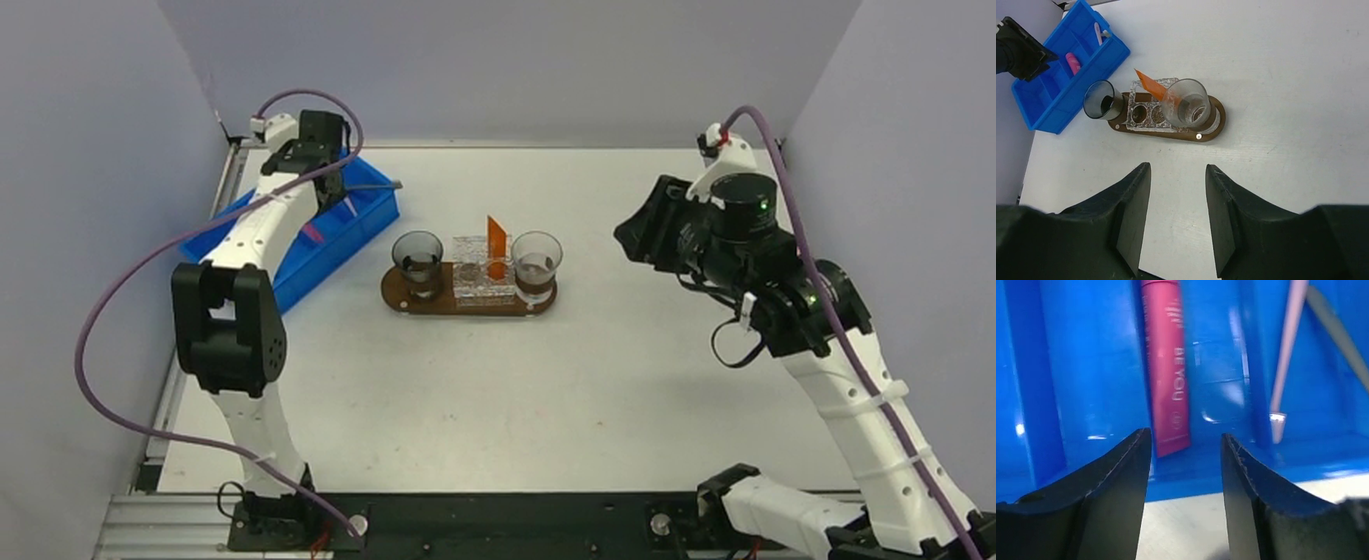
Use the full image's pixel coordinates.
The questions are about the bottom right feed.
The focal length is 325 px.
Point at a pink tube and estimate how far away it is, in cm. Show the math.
Position in the image: (1164, 356)
Edge pixels: (1147, 356), (1184, 353)
Apparent size = sqrt((1184 - 1147)^2 + (356 - 353)^2) = 37 px
Real size ≈ 2.8 cm
Depth = focal length * real size / apparent size = 325 * 2.8 / 37 = 24.6 cm
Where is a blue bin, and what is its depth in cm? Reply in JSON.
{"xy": [1065, 348], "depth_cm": 27.1}
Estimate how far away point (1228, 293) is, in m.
0.27
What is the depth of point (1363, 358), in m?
0.24
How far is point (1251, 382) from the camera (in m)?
0.27
